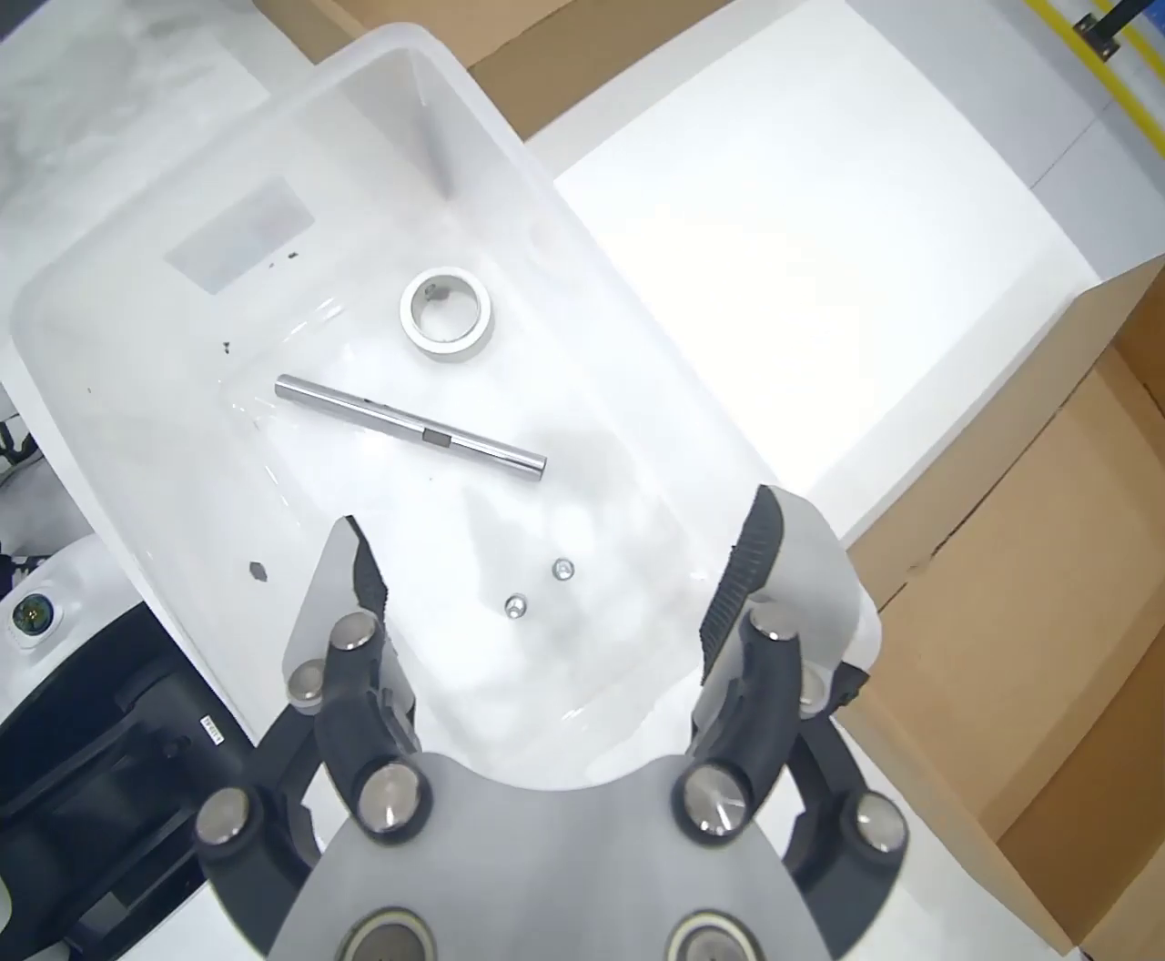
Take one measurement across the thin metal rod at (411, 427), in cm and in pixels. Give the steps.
Real size ≈ 15.3 cm
Endpoints: (275, 384), (544, 469)
Apparent size = sqrt((544 - 275)^2 + (469 - 384)^2) = 282 px
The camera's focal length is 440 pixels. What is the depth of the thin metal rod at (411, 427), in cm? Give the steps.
Distance = focal length * real size / apparent size = 440 * 15.3 / 282 = 23.9 cm
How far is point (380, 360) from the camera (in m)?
0.248
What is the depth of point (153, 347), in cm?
19.1
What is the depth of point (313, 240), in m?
0.214
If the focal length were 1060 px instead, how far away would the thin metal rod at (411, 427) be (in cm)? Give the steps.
Distance = focal length * real size / apparent size = 1060 * 15.3 / 282 = 57.5 cm
